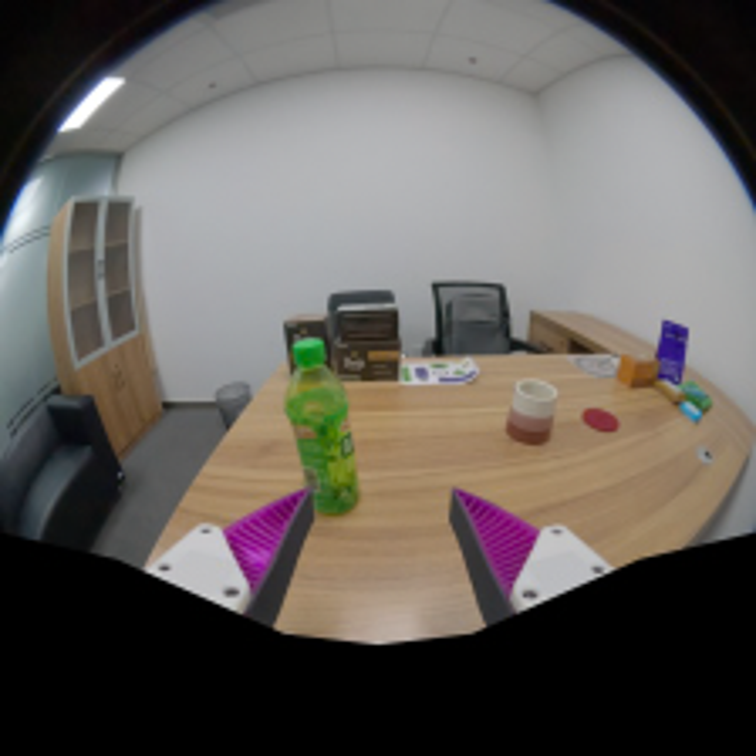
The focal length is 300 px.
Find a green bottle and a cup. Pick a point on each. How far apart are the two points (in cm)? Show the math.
Green bottle: pixel (322, 430), depth ≈ 26.6 cm
Cup: pixel (534, 410), depth ≈ 39.5 cm
Gap in the image plane ≈ 28.4 cm
Depth gap = 39.5 - 26.6 = 12.9 cm
Straight-line distance = √(gap in the image plane² + depth gap²) = √(28.4² + 12.9²) = 31.2 cm
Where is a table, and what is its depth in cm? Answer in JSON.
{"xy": [423, 474], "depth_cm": 38.3}
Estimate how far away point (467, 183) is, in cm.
153.2
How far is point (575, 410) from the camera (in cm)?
49.9
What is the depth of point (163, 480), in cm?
139.7
